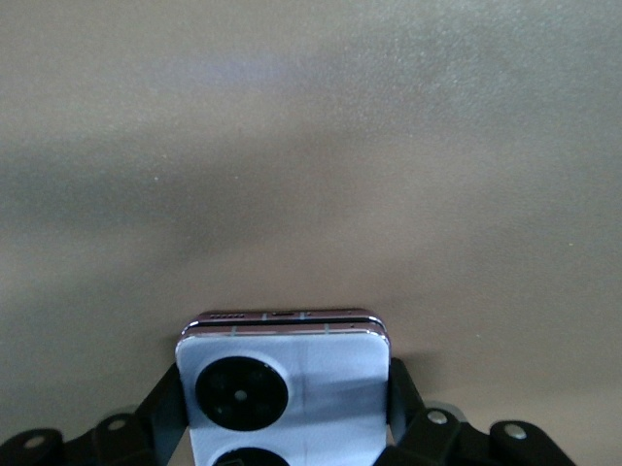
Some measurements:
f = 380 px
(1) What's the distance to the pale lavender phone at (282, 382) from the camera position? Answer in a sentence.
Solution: Its depth is about 5.1 in.
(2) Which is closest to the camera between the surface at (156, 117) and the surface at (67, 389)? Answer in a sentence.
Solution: Pretty sure it's the surface at (156, 117).
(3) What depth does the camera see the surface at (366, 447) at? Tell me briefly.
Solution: Roughly 5.5 in from the viewpoint.
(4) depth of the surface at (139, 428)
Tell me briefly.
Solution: Looks like 4.2 in.
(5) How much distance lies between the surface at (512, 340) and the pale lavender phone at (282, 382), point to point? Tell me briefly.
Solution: Looks like 3.5 in.
